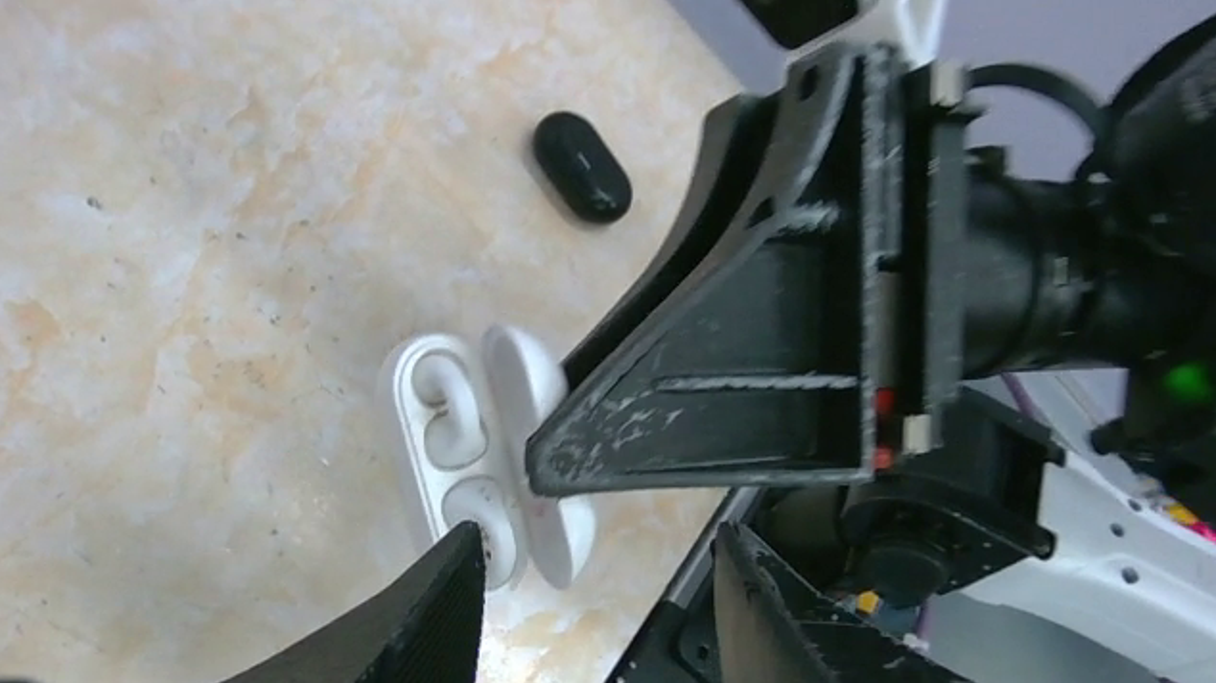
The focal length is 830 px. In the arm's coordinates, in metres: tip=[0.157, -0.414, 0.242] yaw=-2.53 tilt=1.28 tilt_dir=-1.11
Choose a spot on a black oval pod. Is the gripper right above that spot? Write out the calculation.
Black oval pod: pixel (578, 164)
Spot straight below the gripper: (332, 664)
Offset right in the image ≈ 0.089 m
Offset up in the image ≈ 0.263 m
Image right, in the arm's axes = (cos(yaw), sin(yaw)) = (cos(-2.53), sin(-2.53)) = (-0.819, -0.574)
Image up, in the arm's axes = (-sin(yaw), cos(yaw)) = (0.574, -0.819)
Move = offset right × image right + offset up × image up = 0.089 × (-0.819, -0.574) + 0.263 × (0.574, -0.819) = (0.078, -0.266) m
New position = tip + move = (0.157, -0.414) + (0.078, -0.266) = (0.235, -0.680) m
Distance to move = √(0.078² + (-0.266)²) = 0.277 m
Lined up (within 0.02 m)? 0.277 ≥ 0.02, so no
